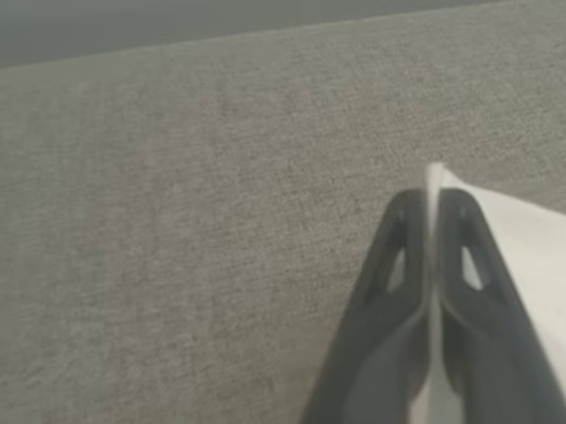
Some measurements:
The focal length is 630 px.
<question>How far apart are the spot at pixel x=564, y=50 and the spot at pixel x=417, y=52 in real space, point to point? Tell me briefly.</question>
<answer>They're about 0.043 meters apart.</answer>
<question>Of the spot at pixel x=231, y=276 and the spot at pixel x=417, y=52, which one is farther from the camera? Tell me briefly.</question>
<answer>The spot at pixel x=417, y=52 is further.</answer>
<question>i need the depth for the spot at pixel x=222, y=254
Tell me briefly.</question>
<answer>0.134 meters from the camera.</answer>
<question>Is the spot at pixel x=487, y=43 in excess of 0.3 meters from the lens?</question>
<answer>nope</answer>
<question>How far back from the lens is the spot at pixel x=227, y=97? Tell me briefly.</question>
<answer>0.156 meters.</answer>
